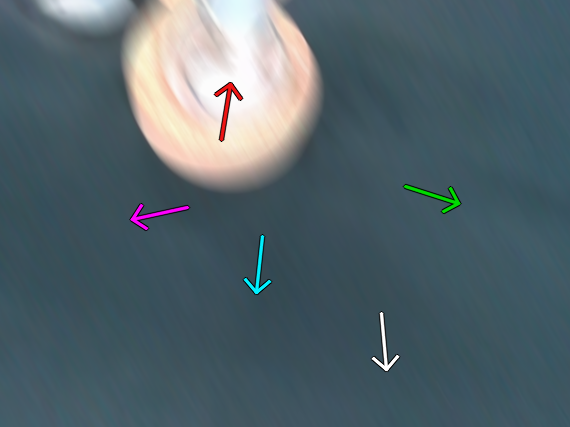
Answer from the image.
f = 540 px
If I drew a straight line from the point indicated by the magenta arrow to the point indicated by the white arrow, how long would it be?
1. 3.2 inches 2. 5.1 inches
2
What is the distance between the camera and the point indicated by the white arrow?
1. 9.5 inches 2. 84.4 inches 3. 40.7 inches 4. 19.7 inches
1
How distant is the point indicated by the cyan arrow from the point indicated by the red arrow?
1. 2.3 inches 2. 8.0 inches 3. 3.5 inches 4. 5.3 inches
3
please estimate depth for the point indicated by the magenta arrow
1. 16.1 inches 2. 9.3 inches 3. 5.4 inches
2
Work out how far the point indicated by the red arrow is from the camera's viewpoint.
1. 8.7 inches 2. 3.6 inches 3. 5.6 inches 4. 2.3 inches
1
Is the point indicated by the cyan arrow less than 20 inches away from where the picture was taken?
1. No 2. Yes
2
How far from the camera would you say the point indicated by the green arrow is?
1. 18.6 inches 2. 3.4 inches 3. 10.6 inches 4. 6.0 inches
3
